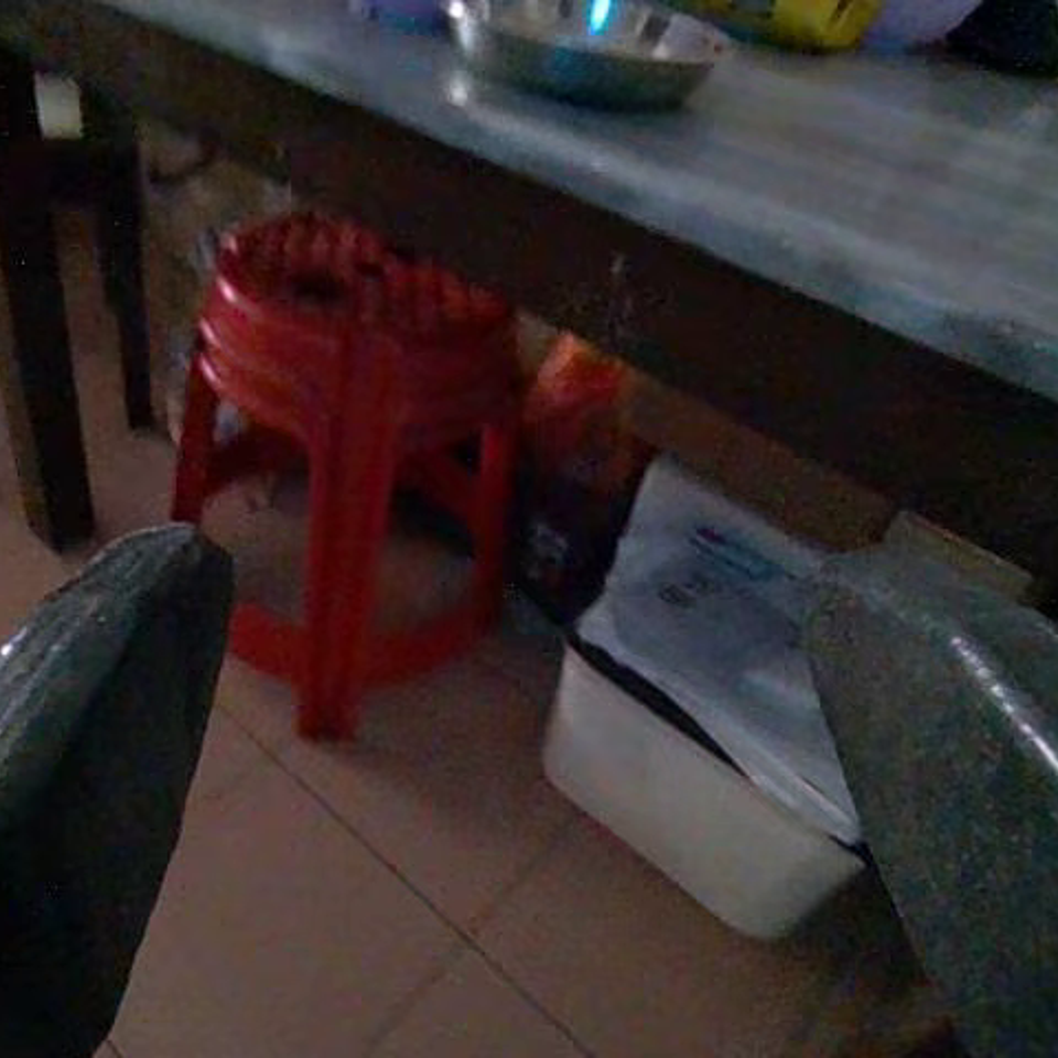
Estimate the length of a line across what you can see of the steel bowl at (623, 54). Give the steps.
Actual span ≈ 13.4 cm
Endpoints: (463, 54), (726, 54)
Span in pixels = 726 - 463 = 263 px
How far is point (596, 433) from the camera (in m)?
1.046
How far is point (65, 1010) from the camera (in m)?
0.068
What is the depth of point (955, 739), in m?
0.073
